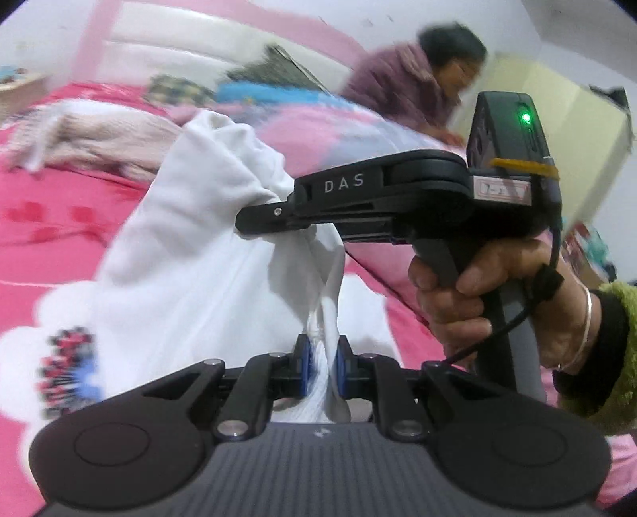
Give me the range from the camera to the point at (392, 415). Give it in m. 0.066 meters.
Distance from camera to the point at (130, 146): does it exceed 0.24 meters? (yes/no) Yes.
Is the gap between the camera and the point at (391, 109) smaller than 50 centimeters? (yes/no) No.
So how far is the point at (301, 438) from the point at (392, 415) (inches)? 0.9 inches.
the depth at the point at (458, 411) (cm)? 6.6 centimeters.
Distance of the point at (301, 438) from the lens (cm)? 6.2 centimeters.
